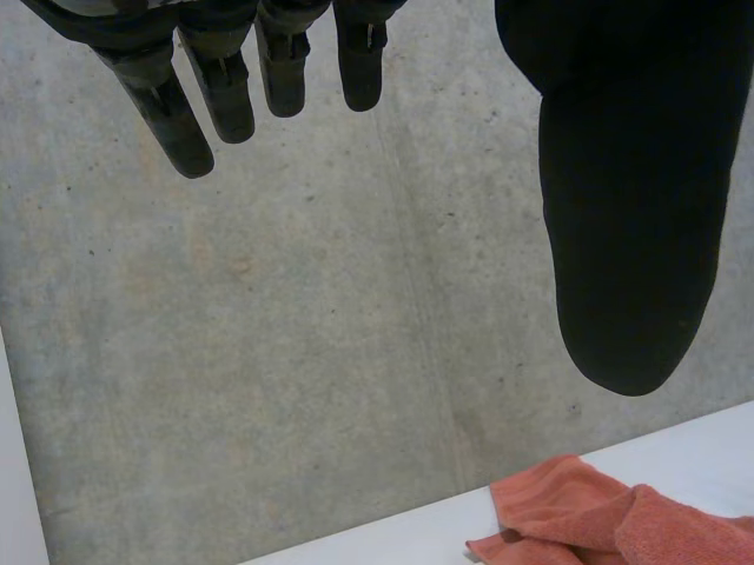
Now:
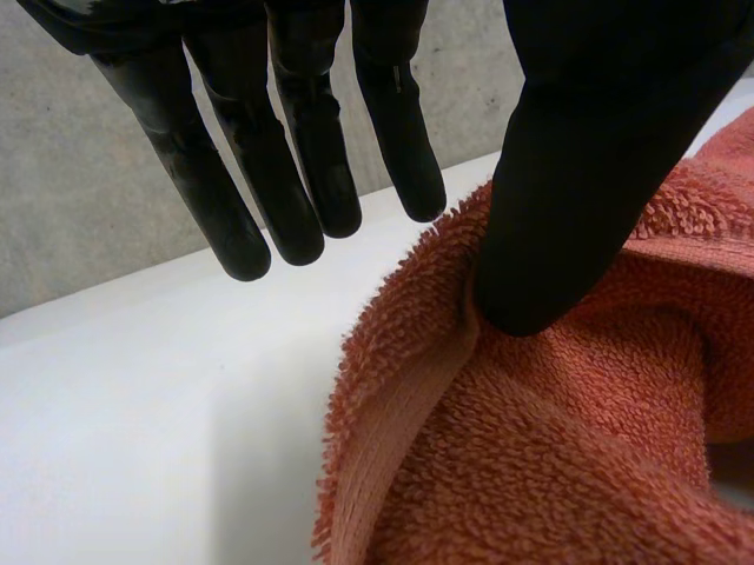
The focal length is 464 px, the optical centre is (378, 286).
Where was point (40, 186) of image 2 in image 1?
[161, 482]
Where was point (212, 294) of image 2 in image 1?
out of view
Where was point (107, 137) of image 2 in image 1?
[227, 439]
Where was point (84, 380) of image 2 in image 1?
out of view
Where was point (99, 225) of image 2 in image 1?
[201, 519]
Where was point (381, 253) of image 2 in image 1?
out of view
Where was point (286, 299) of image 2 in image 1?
out of view
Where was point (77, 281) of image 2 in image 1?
out of view
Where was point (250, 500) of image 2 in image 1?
out of view
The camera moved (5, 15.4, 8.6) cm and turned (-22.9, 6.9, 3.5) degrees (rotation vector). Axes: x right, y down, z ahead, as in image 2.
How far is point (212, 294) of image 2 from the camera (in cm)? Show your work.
In image 1: out of view, so can't triangulate
Depth by eye ≈ 46.3 cm
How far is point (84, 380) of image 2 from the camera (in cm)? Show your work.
In image 1: out of view, so can't triangulate
Depth by eye ≈ 35.2 cm
